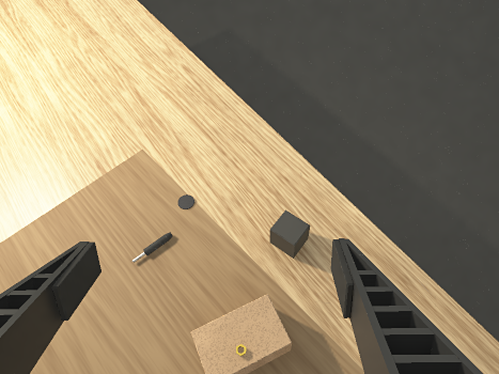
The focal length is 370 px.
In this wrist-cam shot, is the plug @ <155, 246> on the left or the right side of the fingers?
Left
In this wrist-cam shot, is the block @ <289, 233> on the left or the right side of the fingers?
Right
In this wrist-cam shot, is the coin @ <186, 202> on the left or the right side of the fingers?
Left
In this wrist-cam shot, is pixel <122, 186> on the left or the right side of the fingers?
Left
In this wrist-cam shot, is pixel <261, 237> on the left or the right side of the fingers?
Right
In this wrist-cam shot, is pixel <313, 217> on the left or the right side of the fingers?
Right
